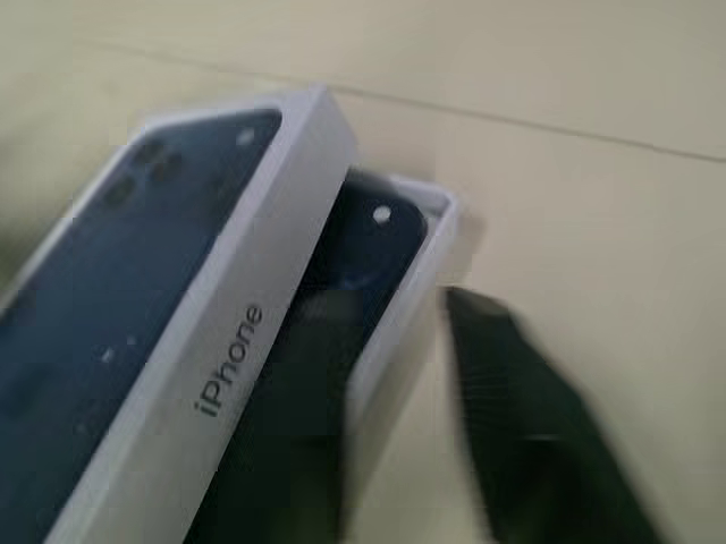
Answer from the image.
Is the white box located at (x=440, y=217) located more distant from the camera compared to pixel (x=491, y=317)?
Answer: yes
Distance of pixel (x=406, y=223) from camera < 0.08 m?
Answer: no
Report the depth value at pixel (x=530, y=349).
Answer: 73 mm
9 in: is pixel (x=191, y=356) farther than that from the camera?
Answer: no
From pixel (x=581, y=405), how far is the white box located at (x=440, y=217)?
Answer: 94 mm
